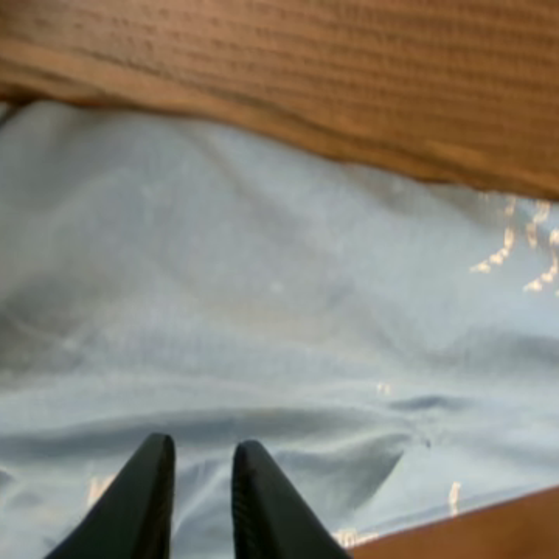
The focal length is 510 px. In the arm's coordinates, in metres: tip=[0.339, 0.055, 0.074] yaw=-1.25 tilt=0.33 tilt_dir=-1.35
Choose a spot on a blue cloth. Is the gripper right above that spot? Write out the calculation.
Blue cloth: at (86, 278)
Going straight down, the gripper lands at: (122, 268)
Gap right in the image ≈ -0.012 m
Gap up in the image ≈ -0.002 m
Image right, in the arm's axes = (cos(yaw), sin(yaw)) = (cos(-1.25), sin(-1.25)) = (0.315, -0.949)
Image up, in the arm's axes = (-sin(yaw), cos(yaw)) = (0.949, 0.315)
Move = gap right * image right + gap up * image up = -0.012 * (0.315, -0.949) + (-0.002) * (0.949, 0.315) = (-0.006, 0.011) m
New position = tip + move = (0.339, 0.055) + (-0.006, 0.011) = (0.333, 0.066) m
Distance to move = sqrt((-0.006)^2 + 0.011^2) = 0.013 m
Lined up (within 0.02 m)? 0.013 < 0.02, so yes
